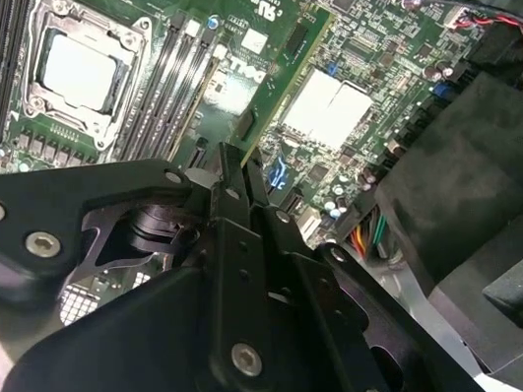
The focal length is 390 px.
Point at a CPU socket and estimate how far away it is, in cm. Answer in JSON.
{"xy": [86, 59], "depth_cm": 25.5}
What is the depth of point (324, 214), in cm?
30.4
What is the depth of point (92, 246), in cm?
9.4
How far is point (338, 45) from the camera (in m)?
0.243
